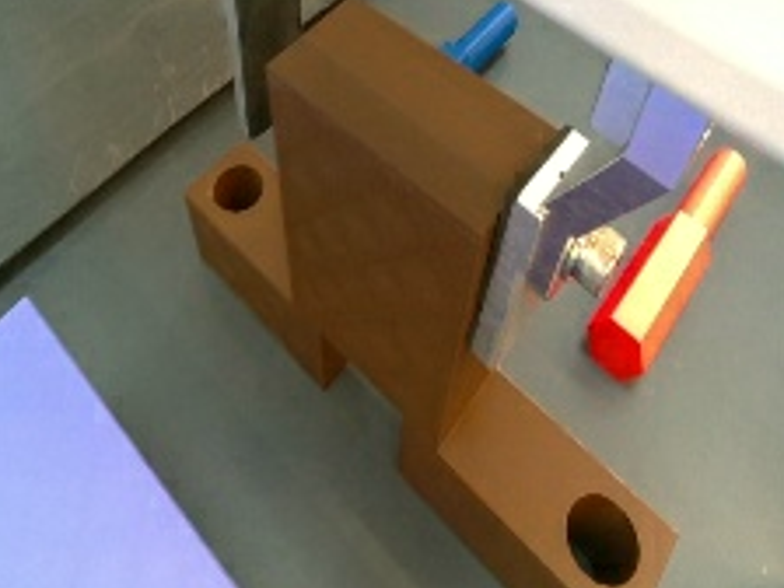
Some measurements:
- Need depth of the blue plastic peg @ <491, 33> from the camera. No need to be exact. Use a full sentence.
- In this image, the depth of the blue plastic peg @ <491, 33> is roughly 27 centimetres.
